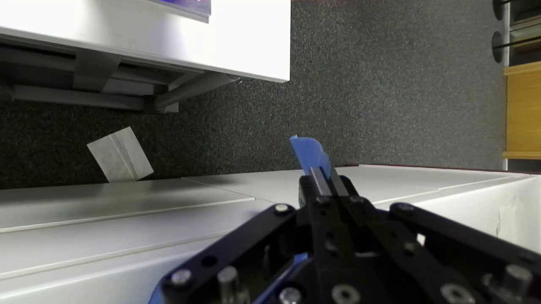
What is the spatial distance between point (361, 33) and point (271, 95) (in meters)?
0.874

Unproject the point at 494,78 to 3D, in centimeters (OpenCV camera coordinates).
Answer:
(254.0, -81.7, 322.3)

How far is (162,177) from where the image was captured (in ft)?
3.803

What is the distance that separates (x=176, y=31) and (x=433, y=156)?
2547mm

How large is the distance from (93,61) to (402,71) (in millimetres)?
2112

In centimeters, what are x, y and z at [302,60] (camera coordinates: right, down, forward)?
(20.2, -50.4, 159.2)

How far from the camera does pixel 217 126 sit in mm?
1294

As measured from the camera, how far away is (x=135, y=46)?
40.6 centimetres

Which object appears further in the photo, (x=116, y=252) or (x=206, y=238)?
(x=206, y=238)

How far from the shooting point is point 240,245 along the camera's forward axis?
99 millimetres

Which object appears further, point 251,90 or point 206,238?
point 251,90

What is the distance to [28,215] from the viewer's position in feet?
1.583

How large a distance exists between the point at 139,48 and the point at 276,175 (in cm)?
78.2

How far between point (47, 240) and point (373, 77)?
198.5 cm

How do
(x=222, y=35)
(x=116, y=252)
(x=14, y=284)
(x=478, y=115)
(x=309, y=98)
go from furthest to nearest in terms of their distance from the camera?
1. (x=478, y=115)
2. (x=309, y=98)
3. (x=222, y=35)
4. (x=116, y=252)
5. (x=14, y=284)

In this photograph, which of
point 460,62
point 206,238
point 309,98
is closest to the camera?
point 206,238

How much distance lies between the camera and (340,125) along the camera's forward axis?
1.774m

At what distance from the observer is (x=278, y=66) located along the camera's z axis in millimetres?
552

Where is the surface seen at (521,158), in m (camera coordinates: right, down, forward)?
(2.980, 0.087, 3.381)

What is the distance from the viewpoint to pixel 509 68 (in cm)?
338.3

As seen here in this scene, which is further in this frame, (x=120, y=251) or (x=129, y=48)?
(x=129, y=48)

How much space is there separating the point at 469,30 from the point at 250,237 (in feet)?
11.830

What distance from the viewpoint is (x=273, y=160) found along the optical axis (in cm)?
147.5
